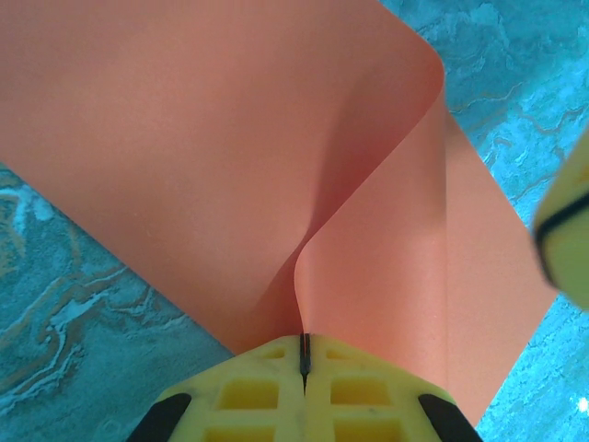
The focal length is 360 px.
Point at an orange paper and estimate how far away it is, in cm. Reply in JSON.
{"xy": [264, 156], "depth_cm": 9.0}
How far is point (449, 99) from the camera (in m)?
0.11
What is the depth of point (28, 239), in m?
0.07
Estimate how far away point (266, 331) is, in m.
0.09
